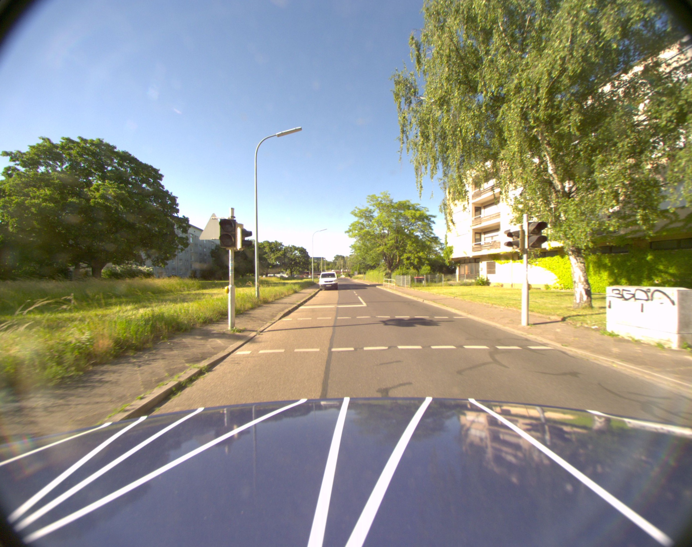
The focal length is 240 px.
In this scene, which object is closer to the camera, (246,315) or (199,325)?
(199,325)

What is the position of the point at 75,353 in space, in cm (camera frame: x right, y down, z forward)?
(-466, 131, 416)

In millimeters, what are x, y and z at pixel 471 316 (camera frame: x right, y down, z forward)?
(4911, 1586, 9625)

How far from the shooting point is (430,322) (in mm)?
8491

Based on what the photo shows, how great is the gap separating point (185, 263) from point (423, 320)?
7638 centimetres

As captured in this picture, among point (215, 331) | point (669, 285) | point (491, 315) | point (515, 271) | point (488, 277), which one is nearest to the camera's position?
point (215, 331)

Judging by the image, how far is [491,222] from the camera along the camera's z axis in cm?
2350

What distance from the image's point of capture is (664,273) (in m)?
13.1

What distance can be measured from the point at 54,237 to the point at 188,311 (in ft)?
93.6

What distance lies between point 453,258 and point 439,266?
3854 cm

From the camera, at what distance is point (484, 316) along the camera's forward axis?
9485 millimetres

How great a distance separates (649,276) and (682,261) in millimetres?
1425

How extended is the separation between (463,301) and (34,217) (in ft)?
104

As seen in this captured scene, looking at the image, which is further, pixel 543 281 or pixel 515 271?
pixel 515 271

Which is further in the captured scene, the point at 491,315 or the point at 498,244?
the point at 498,244

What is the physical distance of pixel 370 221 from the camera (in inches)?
1699

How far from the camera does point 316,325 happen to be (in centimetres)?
804

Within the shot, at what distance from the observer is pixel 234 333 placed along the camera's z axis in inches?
259

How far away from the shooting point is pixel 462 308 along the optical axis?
37.5 ft

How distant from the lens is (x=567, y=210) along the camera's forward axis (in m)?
7.36

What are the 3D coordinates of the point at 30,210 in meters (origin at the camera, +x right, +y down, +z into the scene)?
(-24.76, -5.14, 19.01)

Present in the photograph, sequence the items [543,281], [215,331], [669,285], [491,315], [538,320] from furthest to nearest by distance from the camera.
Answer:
1. [543,281]
2. [669,285]
3. [491,315]
4. [538,320]
5. [215,331]

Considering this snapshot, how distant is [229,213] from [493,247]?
2409 cm
